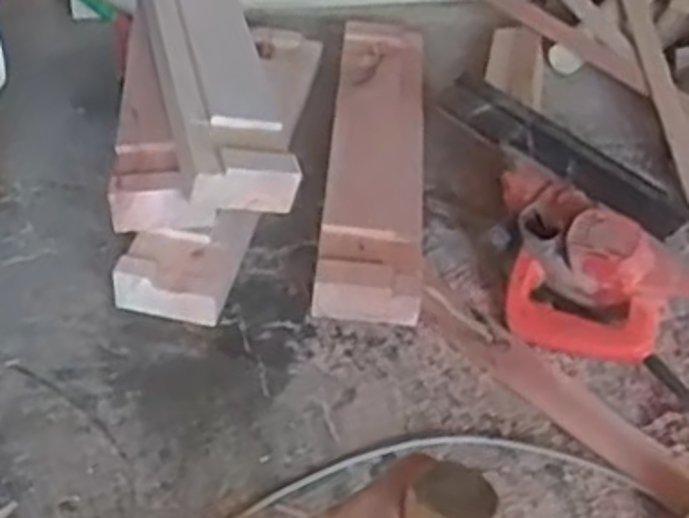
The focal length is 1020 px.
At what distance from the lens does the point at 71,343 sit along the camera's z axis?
40.35 inches

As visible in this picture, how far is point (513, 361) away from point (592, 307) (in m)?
0.103

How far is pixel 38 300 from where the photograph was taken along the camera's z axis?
1.075 meters

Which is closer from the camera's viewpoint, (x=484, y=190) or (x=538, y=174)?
(x=538, y=174)

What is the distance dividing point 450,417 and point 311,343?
0.162m

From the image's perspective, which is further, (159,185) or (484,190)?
(484,190)

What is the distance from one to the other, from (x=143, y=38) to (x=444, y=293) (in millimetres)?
495

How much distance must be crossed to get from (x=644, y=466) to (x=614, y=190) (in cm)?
30.2

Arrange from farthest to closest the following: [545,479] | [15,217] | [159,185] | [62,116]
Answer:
[62,116] > [15,217] > [159,185] > [545,479]

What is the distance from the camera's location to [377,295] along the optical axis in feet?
3.474

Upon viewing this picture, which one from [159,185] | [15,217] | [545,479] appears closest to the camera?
[545,479]

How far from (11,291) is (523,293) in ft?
1.801

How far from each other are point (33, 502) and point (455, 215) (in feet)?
2.012

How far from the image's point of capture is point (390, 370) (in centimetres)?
104.6

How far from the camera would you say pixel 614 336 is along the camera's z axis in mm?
1041

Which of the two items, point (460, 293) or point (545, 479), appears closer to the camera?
point (545, 479)

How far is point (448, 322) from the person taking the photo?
110.0 centimetres

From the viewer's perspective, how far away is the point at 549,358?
42.12 inches

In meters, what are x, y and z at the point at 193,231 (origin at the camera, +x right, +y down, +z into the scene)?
(-0.165, -0.030, 1.107)

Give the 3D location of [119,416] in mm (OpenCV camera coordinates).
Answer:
(-216, 151, 959)

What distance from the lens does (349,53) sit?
1.412 metres

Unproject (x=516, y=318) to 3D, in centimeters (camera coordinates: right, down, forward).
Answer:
(17.9, 6.3, 109.0)

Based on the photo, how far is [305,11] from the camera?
152.1 centimetres
